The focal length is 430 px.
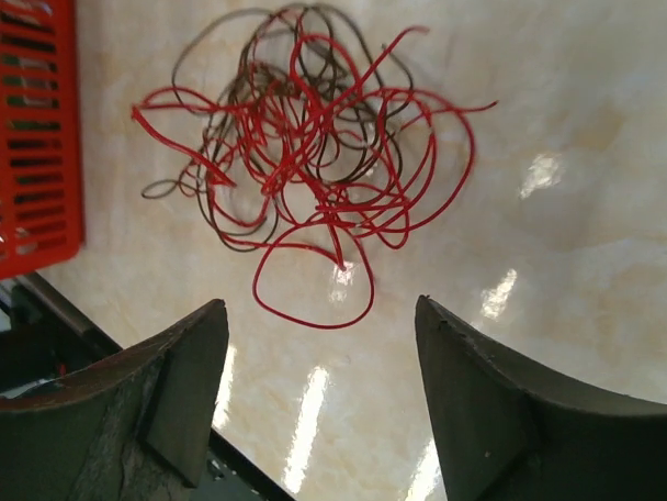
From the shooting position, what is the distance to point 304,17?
23.0 centimetres

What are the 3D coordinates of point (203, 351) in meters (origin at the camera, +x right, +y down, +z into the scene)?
(-0.035, 0.027, 0.116)

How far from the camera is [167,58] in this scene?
30.0 cm

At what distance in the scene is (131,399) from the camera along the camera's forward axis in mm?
74

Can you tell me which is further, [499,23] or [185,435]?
[499,23]

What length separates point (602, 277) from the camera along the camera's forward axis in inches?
6.71

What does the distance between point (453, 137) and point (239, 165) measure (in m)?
0.140

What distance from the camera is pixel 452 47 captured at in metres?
0.189

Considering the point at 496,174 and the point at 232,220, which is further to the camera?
the point at 232,220

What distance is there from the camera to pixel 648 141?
155 millimetres

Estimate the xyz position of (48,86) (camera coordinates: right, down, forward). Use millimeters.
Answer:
(-235, -135, 350)

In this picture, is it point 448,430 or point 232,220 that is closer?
point 448,430

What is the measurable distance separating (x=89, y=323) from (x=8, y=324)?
195mm

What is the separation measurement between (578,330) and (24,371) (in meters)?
0.498

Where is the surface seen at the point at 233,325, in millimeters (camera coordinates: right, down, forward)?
(-71, 53, 306)

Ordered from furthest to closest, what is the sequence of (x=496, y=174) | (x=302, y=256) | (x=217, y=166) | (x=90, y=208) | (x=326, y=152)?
(x=90, y=208) > (x=217, y=166) > (x=302, y=256) > (x=326, y=152) > (x=496, y=174)

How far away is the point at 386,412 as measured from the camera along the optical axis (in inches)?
9.50

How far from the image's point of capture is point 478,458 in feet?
0.292

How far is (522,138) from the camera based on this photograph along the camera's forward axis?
0.179 meters

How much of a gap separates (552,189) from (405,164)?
0.221 feet

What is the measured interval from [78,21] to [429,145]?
13.09 inches

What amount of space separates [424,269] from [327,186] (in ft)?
0.223

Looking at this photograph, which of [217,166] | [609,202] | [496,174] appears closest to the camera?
[609,202]
